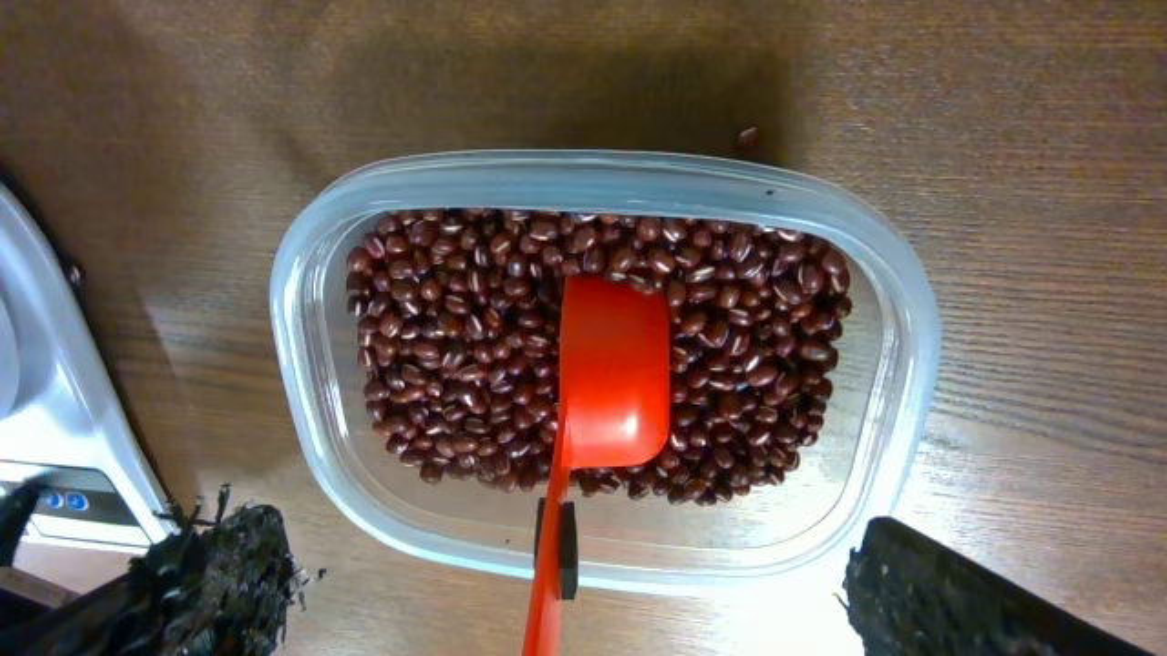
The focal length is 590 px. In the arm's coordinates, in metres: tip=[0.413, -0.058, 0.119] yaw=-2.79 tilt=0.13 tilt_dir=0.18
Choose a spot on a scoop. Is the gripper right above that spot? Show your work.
Scoop: pixel (613, 325)
Going straight down, the gripper lands at: (611, 370)
Offset right in the image ≈ -0.001 m
Offset up in the image ≈ 0.010 m
Image right, in the arm's axes = (cos(yaw), sin(yaw)) = (cos(-2.79), sin(-2.79)) = (-0.939, -0.344)
Image up, in the arm's axes = (-sin(yaw), cos(yaw)) = (0.344, -0.939)
Move = offset right · image right + offset up · image up = -0.001 · (-0.939, -0.344) + 0.010 · (0.344, -0.939) = (0.004, -0.009) m
New position = tip + move = (0.413, -0.058) + (0.004, -0.009) = (0.417, -0.067) m
Distance to move = √(0.004² + (-0.009)²) = 0.010 m
Lined up (within 0.02 m)? 0.010 < 0.02, so yes
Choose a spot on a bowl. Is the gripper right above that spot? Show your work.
Bowl: pixel (679, 563)
Going straight down, the gripper lands at: (611, 370)
Offset right in the image ≈ 0.022 m
Offset up in the image ≈ -0.060 m
Image right, in the arm's axes = (cos(yaw), sin(yaw)) = (cos(-2.79), sin(-2.79)) = (-0.939, -0.344)
Image up, in the arm's axes = (-sin(yaw), cos(yaw)) = (0.344, -0.939)
Move = offset right · image right + offset up · image up = 0.022 · (-0.939, -0.344) + (-0.060) · (0.344, -0.939) = (-0.041, 0.049) m
New position = tip + move = (0.413, -0.058) + (-0.041, 0.049) = (0.372, -0.009) m
Distance to move = √((-0.041)² + 0.049²) = 0.064 m
Lined up (within 0.02 m)? 0.064 ≥ 0.02, so no
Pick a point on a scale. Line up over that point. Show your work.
Scale: pixel (66, 436)
Going straight down, the gripper lands at: (611, 370)
Offset right in the image ≈ -0.241 m
Offset up in the image ≈ -0.077 m
Image right, in the arm's axes = (cos(yaw), sin(yaw)) = (cos(-2.79), sin(-2.79)) = (-0.939, -0.344)
Image up, in the arm's axes = (-sin(yaw), cos(yaw)) = (0.344, -0.939)
Move = offset right · image right + offset up · image up = -0.241 · (-0.939, -0.344) + (-0.077) · (0.344, -0.939) = (0.200, 0.155) m
New position = tip + move = (0.413, -0.058) + (0.200, 0.155) = (0.613, 0.097) m
Distance to move = √(0.200² + 0.155²) = 0.253 m
Lined up before the move (within 0.02 m)? 0.253 ≥ 0.02, so no
